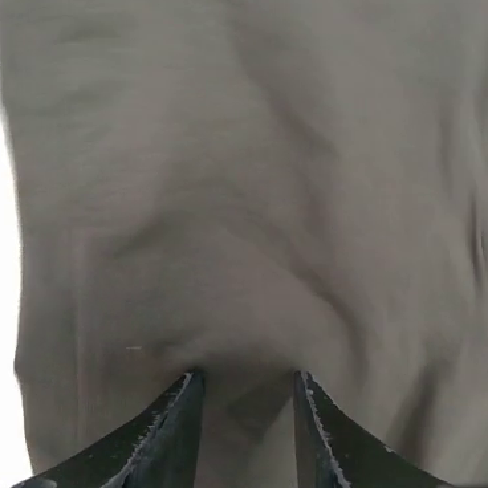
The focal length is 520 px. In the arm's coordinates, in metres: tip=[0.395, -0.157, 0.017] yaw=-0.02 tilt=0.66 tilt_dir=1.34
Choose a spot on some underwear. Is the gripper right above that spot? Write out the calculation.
Underwear: at (309, 171)
Where the gripper would land: (246, 371)
Error right in the image ≈ 0.018 m
Error up in the image ≈ 0.058 m
Image right, in the arm's axes = (cos(yaw), sin(yaw)) = (cos(-0.02), sin(-0.02)) = (1.000, -0.020)
Image up, in the arm's axes = (-sin(yaw), cos(yaw)) = (0.020, 1.000)
Move = error right × image right + error up × image up = 0.018 × (1.000, -0.020) + 0.058 × (0.020, 1.000) = (0.019, 0.058) m
Target = tip + move = (0.395, -0.157) + (0.019, 0.058) = (0.414, -0.099) m
Length of the move = √(0.019² + 0.058²) = 0.061 m
Lined up (within 0.02 m)? 0.061 ≥ 0.02, so no
